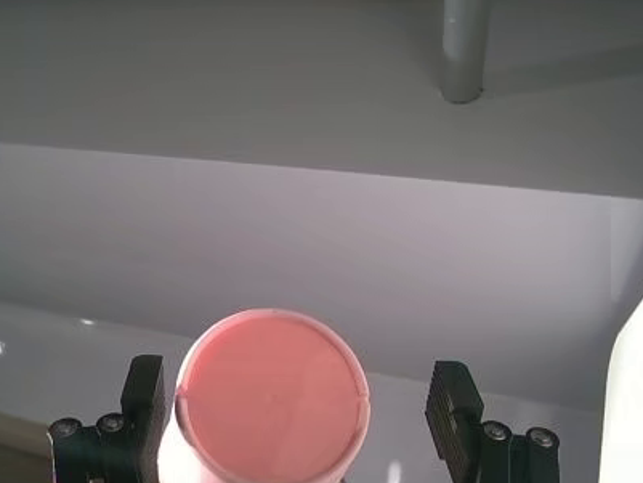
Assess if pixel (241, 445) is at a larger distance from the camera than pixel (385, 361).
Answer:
nope
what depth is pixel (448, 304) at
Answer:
91.2cm
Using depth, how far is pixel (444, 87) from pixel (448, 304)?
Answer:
30.1cm
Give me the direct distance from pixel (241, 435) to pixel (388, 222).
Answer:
65.0cm
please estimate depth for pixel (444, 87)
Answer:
78.3cm
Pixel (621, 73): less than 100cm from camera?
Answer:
yep
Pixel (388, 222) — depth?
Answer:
79.1cm
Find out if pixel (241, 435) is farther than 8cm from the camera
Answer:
yep
